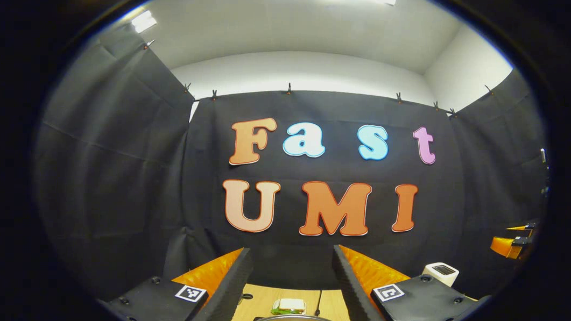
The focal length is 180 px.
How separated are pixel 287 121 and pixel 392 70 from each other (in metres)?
1.683

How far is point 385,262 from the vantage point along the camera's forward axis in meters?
0.651

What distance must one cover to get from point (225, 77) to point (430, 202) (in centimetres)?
222.5

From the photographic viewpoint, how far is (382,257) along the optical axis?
664 millimetres

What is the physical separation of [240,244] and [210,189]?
389mm

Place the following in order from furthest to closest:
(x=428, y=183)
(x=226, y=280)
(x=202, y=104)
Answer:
(x=202, y=104) > (x=428, y=183) > (x=226, y=280)

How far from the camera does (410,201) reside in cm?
72.8

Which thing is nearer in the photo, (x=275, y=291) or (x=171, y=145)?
(x=275, y=291)

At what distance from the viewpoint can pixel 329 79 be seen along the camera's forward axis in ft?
4.939

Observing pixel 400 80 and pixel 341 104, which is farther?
pixel 400 80

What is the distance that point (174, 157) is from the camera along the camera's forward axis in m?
0.878

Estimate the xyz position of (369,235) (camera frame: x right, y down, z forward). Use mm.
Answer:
(428, 427, 719)

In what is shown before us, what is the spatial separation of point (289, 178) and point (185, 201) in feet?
2.087

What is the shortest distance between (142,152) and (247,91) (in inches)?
36.48

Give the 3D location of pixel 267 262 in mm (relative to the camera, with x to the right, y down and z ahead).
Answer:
(-97, 607, 753)

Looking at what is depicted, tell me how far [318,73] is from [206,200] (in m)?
1.627

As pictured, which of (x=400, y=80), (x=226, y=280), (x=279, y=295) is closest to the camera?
(x=226, y=280)

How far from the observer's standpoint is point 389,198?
0.755 m

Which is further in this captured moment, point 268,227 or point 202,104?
point 202,104

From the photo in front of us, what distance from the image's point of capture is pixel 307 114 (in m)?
0.981

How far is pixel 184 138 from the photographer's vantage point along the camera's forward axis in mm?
1006

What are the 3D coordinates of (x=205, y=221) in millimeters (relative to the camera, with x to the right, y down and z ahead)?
(-460, 390, 851)

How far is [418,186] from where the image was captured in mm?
743
